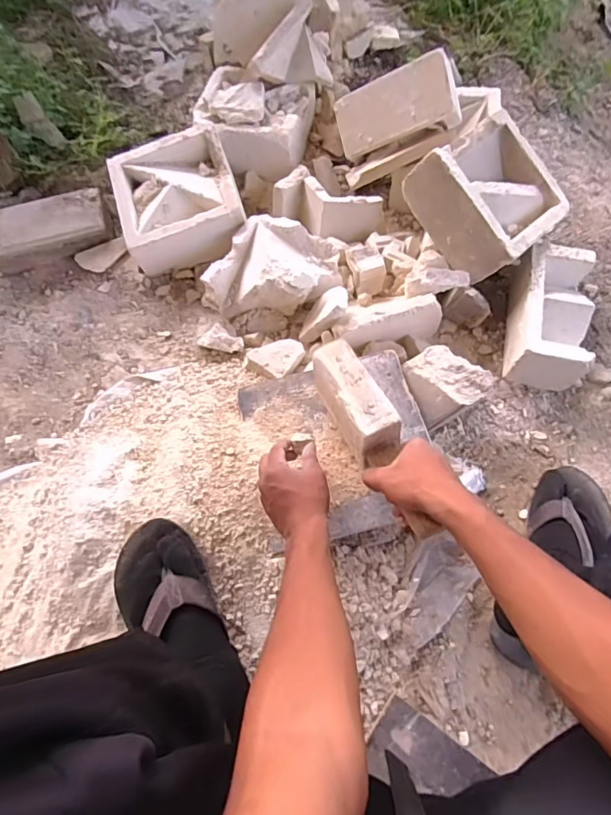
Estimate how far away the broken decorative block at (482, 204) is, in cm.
78.9
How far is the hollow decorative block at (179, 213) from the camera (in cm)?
86.5
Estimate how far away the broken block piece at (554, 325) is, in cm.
76.6
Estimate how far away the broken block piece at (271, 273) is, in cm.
81.3
